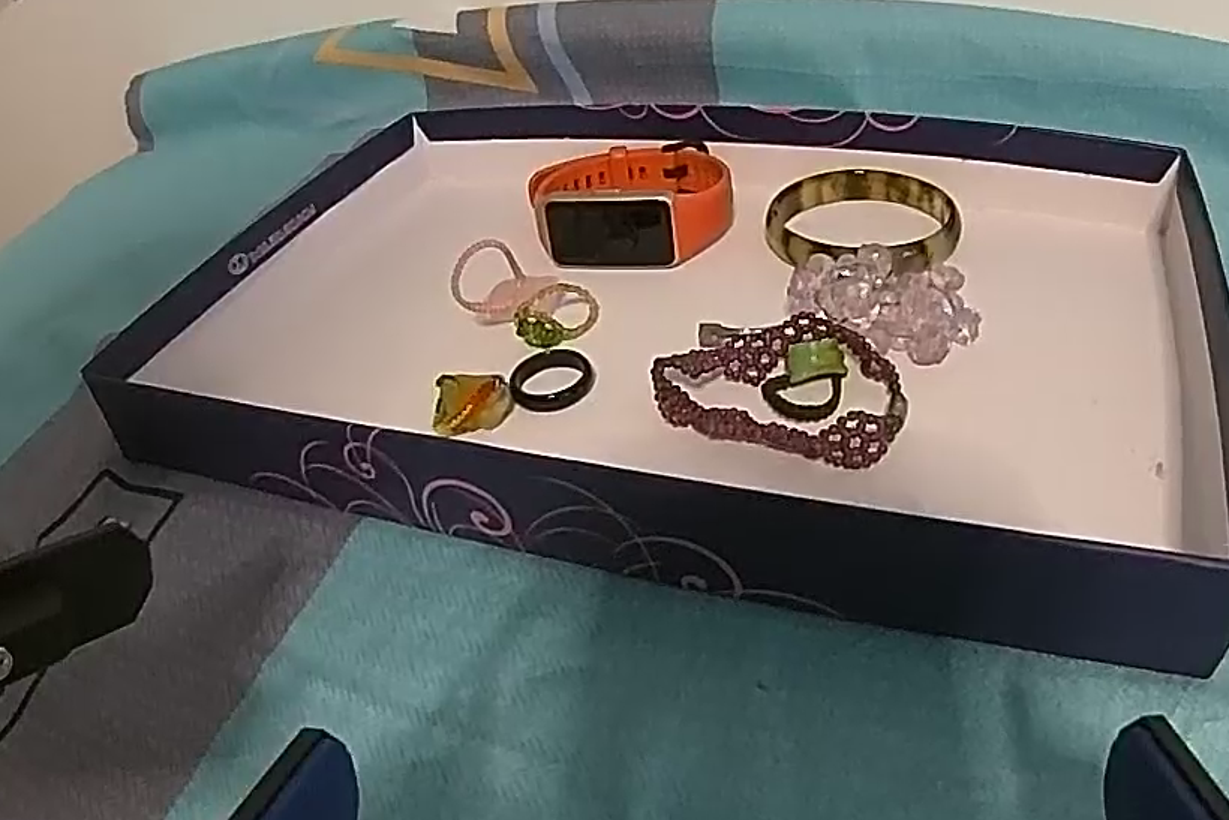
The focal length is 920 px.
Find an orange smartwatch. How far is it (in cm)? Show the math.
Position in the image: (631, 203)
Opposite edges: (534, 211), (732, 202)
Size in the image = √((732 - 534)² + (211 - 202)²) = 198 px
True size ≈ 6.2 cm
Depth = focal length · true size / size in the image = 920 · 6.2 / 198 = 28.8 cm
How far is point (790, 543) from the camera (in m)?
0.166
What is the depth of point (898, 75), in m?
0.365
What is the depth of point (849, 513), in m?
0.156
